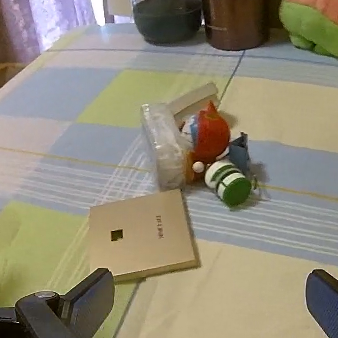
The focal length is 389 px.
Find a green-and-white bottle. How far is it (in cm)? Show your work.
Location: (227, 182)
Edges: (210, 165), (246, 201)
Size in pixels = √((246 − 210)² + (201 − 165)²) = 51 px
True size ≈ 4.5 cm
Depth = focal length × true size / size in pixels = 389 × 4.5 / 51 = 34.3 cm
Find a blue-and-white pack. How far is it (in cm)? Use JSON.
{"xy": [165, 146], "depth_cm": 34.5}
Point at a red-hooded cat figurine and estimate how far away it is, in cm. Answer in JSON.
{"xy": [207, 136], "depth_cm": 34.3}
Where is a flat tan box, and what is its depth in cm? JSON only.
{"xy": [144, 239], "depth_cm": 31.9}
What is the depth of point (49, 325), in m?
0.076
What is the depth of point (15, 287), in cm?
29.6
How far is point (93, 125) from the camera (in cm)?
47.1
